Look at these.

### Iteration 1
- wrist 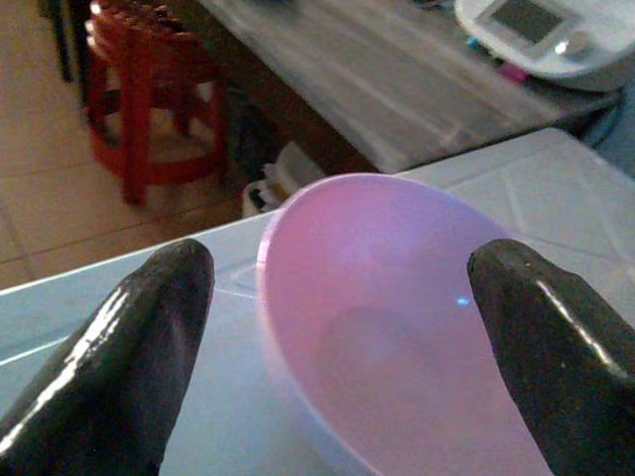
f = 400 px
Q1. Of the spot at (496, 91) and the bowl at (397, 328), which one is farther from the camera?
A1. spot at (496, 91)


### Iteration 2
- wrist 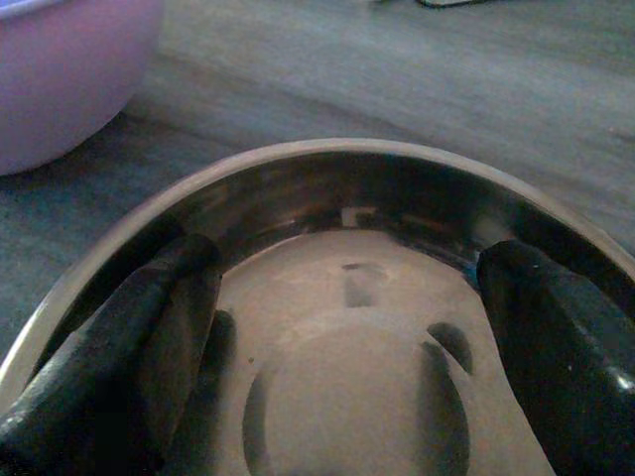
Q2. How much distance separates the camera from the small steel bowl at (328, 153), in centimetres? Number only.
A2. 11.9

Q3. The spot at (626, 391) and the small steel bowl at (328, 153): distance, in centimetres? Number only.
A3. 8.8

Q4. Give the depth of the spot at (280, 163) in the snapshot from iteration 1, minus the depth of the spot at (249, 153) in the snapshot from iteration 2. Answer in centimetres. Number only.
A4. 82.8

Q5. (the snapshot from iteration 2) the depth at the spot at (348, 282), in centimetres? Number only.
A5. 11.9


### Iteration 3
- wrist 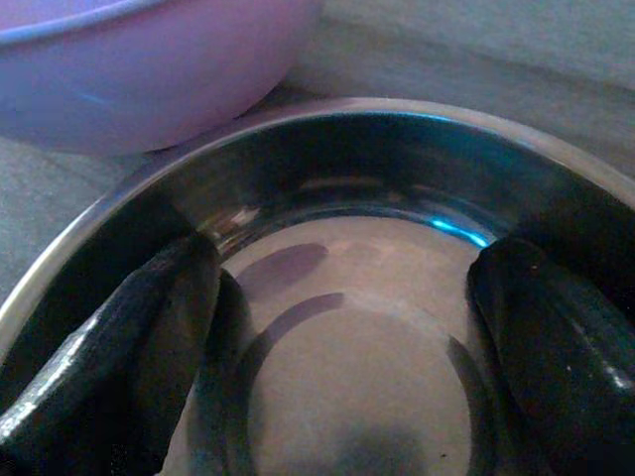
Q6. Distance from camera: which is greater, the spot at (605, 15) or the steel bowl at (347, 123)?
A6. spot at (605, 15)


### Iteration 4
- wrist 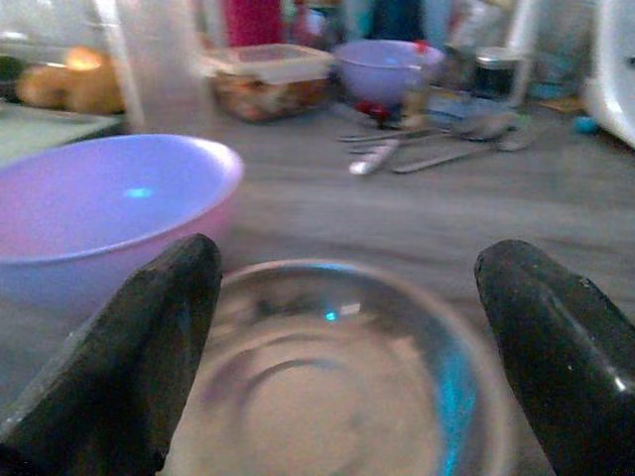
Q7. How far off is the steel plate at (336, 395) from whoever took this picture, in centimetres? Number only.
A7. 14.9

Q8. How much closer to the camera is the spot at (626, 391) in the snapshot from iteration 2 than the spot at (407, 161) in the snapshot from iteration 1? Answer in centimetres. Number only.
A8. 28.0

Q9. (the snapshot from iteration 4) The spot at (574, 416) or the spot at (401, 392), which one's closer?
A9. spot at (574, 416)

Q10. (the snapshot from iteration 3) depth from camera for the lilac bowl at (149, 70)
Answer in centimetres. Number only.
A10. 8.0

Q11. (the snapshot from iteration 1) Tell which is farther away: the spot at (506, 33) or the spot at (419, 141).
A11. spot at (506, 33)

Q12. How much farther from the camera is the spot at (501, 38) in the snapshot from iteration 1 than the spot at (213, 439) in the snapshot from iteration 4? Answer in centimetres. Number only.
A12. 43.9

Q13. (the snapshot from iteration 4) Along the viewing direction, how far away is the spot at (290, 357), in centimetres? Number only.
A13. 16.1

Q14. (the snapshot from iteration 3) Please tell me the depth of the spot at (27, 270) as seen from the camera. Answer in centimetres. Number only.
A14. 10.5

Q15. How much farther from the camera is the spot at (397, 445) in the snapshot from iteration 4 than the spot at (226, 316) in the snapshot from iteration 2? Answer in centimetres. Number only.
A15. 2.0

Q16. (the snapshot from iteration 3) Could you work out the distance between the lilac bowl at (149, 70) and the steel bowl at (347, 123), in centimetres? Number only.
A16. 4.4

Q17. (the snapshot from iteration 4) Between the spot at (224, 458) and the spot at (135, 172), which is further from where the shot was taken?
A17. spot at (135, 172)

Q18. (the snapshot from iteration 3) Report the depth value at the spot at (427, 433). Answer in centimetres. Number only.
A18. 8.5

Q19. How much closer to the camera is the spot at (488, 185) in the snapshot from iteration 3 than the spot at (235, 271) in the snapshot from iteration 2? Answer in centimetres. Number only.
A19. 2.4

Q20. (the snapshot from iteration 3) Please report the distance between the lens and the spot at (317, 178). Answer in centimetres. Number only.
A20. 10.4

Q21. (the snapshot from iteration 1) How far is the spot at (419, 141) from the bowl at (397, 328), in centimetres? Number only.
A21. 21.1

